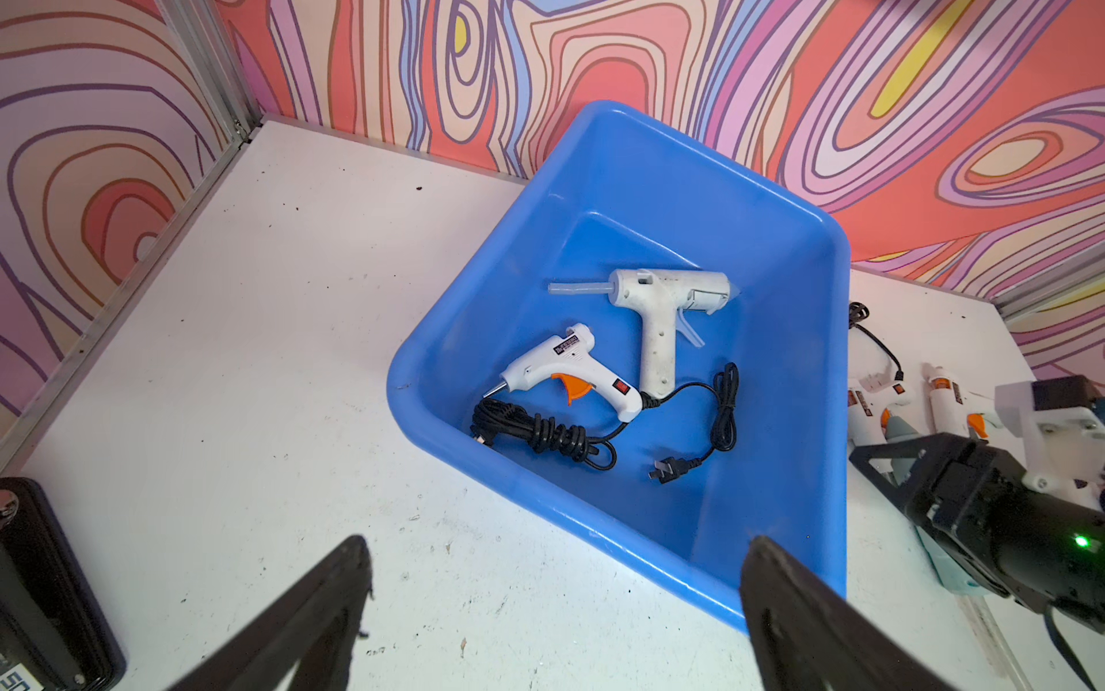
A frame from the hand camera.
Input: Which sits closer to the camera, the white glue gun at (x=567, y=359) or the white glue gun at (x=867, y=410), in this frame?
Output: The white glue gun at (x=567, y=359)
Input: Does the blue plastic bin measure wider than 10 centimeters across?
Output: Yes
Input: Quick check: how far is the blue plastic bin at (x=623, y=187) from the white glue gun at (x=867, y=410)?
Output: 38 centimeters
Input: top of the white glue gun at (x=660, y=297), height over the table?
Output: 4 centimeters
